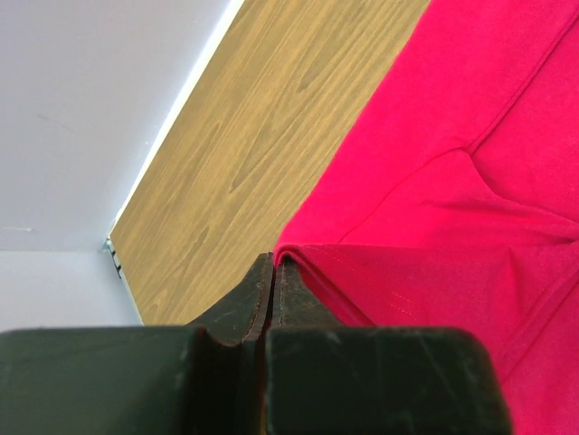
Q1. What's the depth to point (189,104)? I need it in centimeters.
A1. About 42.5 cm

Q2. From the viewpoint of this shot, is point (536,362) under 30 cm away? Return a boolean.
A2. True

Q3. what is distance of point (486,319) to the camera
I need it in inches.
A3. About 8.1 in

